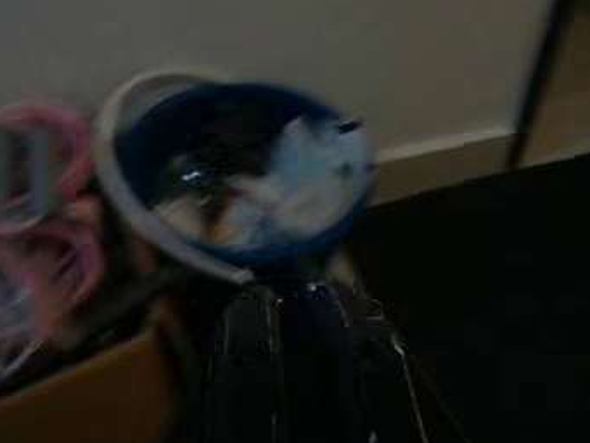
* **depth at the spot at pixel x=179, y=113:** 87.4 cm
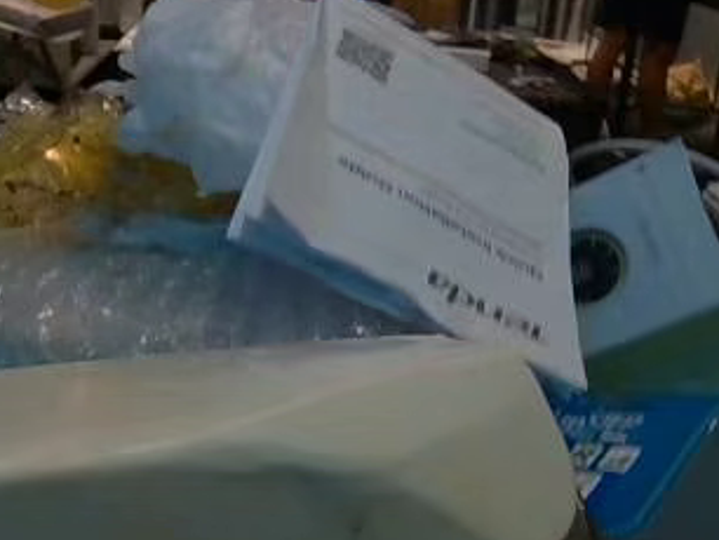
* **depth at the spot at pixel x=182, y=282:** 24.2 cm
